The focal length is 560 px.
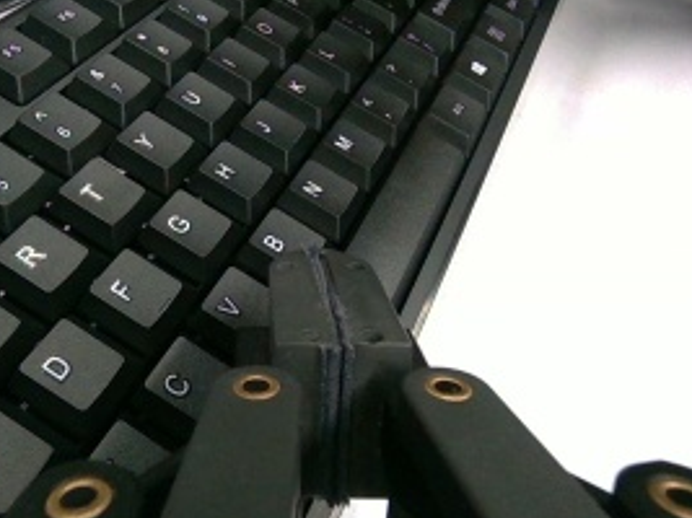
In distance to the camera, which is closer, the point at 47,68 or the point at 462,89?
the point at 47,68

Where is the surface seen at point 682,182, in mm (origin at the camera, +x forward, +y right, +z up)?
(215, 117, 27)

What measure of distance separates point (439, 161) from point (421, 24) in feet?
0.197

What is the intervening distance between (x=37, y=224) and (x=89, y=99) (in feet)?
0.127

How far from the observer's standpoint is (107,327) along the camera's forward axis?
103mm

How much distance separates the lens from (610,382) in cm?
15.6

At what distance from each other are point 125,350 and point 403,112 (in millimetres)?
101

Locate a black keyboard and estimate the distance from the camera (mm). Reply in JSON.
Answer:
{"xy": [110, 169], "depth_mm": 117}

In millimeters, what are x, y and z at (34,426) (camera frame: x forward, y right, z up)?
(87, -52, -28)

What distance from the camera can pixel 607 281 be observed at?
0.579 feet

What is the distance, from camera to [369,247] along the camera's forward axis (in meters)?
0.133

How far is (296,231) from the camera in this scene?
126mm

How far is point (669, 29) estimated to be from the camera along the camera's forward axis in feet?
0.901

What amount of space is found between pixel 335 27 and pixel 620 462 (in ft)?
0.462

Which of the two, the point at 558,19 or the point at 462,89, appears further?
the point at 558,19

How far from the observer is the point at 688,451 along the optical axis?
15.3 centimetres

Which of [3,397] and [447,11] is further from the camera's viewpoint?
[447,11]

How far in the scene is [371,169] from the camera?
146 mm
